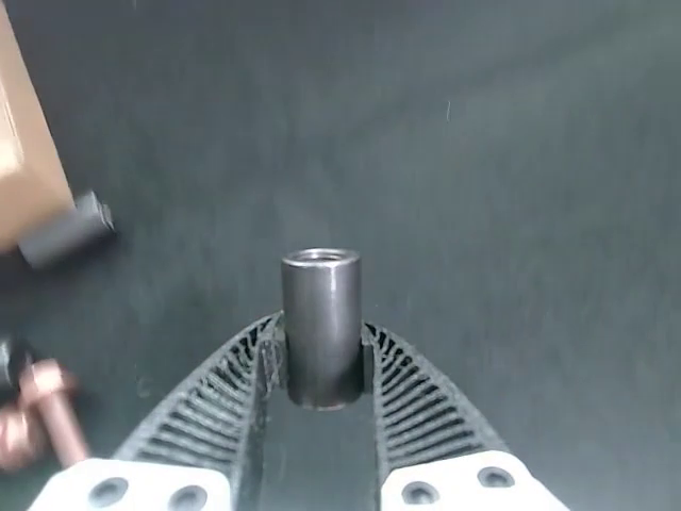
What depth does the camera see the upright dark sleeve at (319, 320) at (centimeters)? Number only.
11.5
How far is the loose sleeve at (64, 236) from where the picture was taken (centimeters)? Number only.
22.0
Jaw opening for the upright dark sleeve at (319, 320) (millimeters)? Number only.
19
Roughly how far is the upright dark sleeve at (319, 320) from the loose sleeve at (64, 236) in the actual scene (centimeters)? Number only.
16.4
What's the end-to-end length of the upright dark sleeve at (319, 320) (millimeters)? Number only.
40
